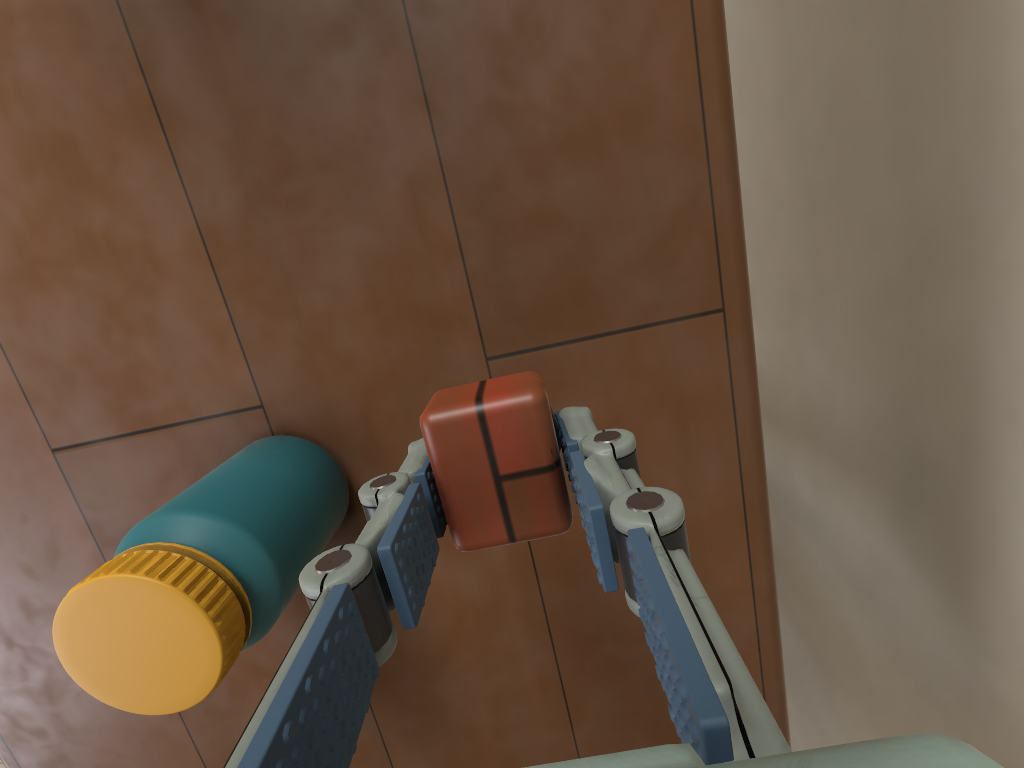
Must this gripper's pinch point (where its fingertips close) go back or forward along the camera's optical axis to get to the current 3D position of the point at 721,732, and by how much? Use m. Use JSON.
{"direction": "back", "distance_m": 0.108}

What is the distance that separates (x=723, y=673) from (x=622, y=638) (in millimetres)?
310

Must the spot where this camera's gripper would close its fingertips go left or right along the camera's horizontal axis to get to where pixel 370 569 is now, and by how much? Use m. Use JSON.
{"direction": "left", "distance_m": 0.030}

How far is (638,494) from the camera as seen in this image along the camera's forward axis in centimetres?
11.1

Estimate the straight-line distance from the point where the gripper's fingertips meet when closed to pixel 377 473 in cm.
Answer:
16.5

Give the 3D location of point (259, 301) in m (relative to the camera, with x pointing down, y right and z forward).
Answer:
(-0.048, -0.146, 0.281)

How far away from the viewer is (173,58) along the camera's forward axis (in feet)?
0.821

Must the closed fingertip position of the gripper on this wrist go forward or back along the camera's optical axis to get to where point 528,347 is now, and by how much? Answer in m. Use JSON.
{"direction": "forward", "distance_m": 0.120}

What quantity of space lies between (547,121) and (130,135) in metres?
0.222

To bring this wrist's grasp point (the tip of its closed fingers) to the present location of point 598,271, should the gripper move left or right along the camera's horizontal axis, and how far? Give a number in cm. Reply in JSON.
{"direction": "right", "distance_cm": 5.2}

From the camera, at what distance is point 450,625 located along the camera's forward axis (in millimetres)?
337

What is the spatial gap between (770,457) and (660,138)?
0.662m

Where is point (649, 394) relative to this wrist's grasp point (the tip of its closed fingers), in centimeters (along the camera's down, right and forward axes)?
(-2.5, 8.5, 12.6)

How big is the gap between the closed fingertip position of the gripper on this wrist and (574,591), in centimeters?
20.0

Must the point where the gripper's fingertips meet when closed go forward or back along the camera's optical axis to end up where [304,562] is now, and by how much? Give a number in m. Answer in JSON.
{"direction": "forward", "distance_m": 0.075}

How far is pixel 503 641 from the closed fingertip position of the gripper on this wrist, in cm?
22.7

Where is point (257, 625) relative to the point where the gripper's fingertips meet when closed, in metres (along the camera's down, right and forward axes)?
(0.075, -0.109, 0.047)

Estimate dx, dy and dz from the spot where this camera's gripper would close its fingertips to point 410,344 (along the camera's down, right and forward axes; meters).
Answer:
(-0.055, -0.057, 0.120)

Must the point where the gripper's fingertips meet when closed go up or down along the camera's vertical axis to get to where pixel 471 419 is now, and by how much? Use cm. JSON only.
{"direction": "up", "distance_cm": 2.1}

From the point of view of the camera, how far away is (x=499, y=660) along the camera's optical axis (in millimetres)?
344
